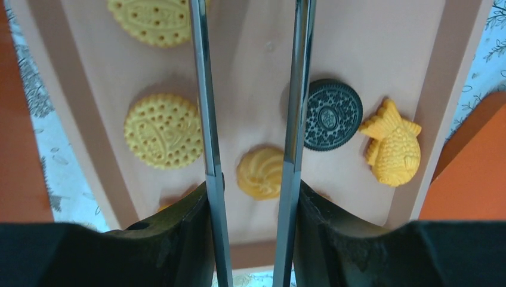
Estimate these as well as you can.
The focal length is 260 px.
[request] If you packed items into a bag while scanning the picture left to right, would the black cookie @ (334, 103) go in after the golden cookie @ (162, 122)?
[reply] Yes.
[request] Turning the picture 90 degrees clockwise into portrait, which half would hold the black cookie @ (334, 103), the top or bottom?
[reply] Bottom.
